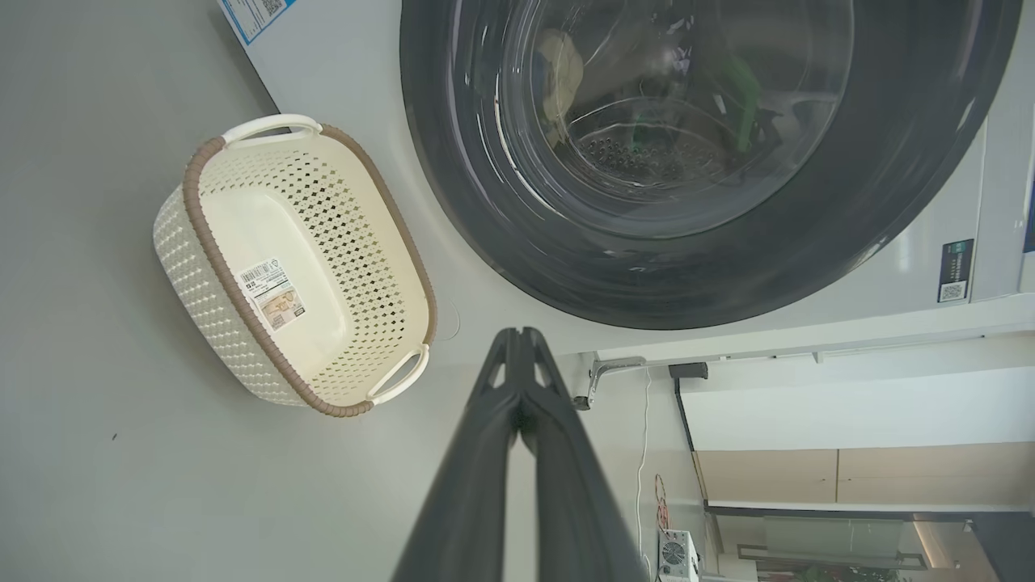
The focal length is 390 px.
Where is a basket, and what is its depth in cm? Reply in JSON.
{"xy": [289, 257], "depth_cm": 51.7}
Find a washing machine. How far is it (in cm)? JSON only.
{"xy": [688, 170], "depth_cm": 40.6}
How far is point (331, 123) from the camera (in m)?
0.475
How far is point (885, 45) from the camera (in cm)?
27.8
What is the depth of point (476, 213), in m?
0.432
